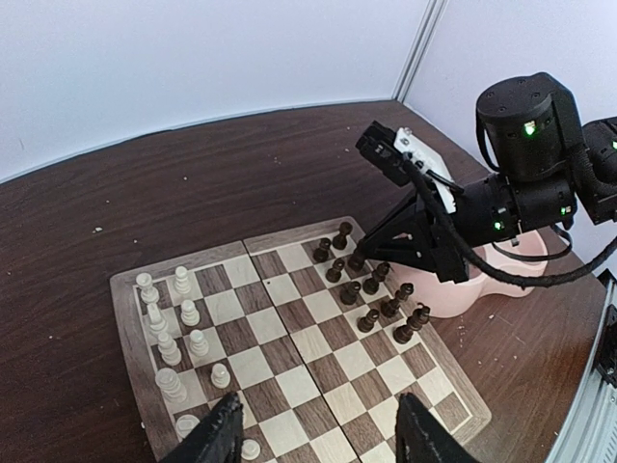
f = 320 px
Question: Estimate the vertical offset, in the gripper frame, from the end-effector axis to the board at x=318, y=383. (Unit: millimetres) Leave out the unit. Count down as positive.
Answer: 127

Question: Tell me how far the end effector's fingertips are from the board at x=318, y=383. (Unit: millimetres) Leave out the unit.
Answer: 176

